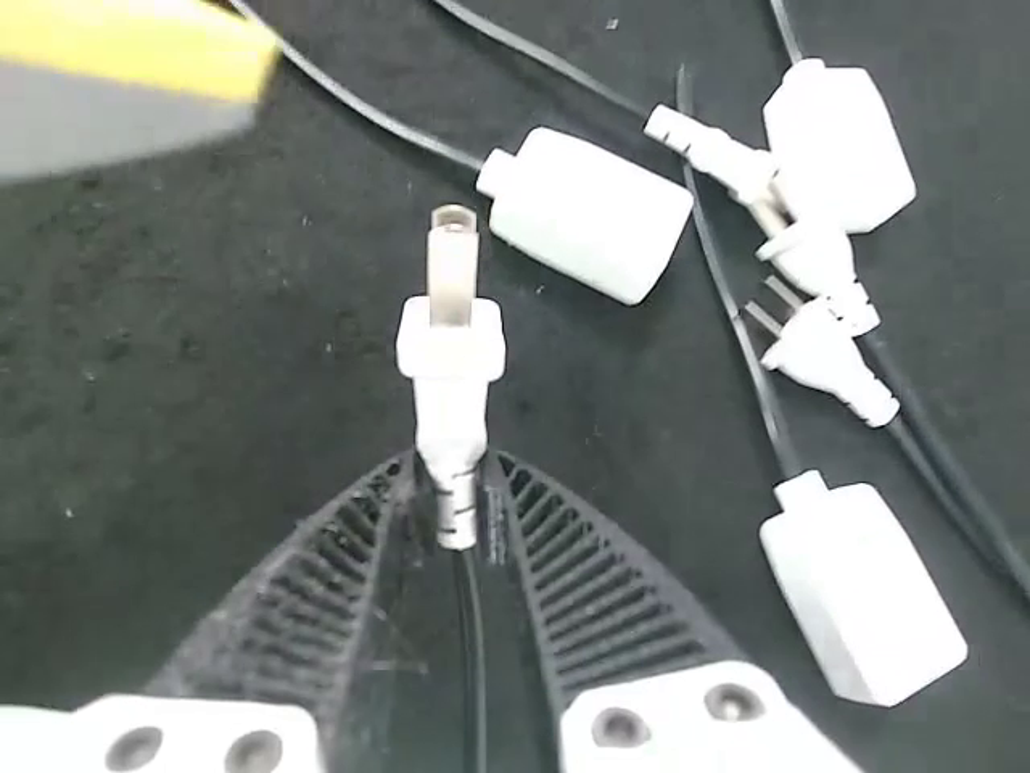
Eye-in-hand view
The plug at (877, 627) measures 1.4 inches across.
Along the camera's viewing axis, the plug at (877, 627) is 7.1 inches out.
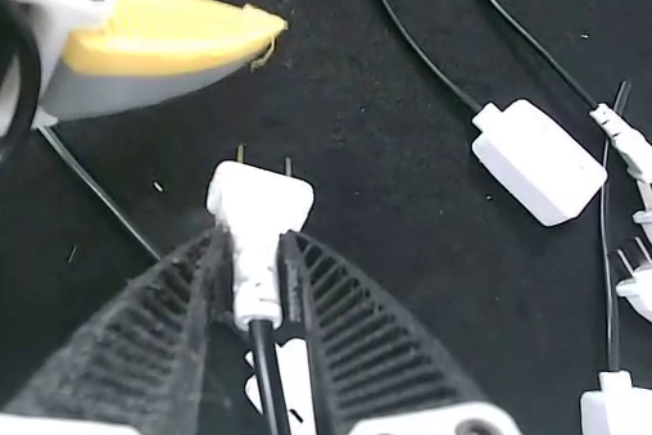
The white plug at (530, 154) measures 1.3 inches across.
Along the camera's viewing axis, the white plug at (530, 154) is 9.3 inches out.
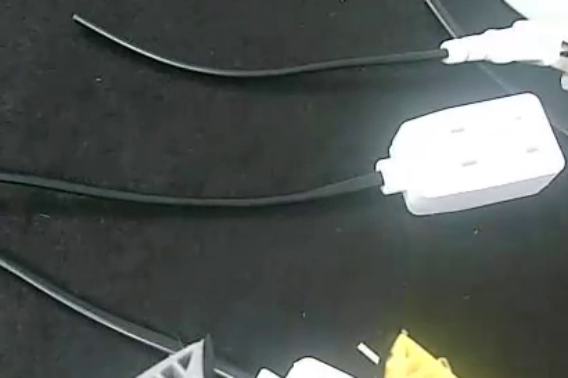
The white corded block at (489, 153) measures 1.3 inches across.
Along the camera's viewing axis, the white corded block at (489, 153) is 7.8 inches out.
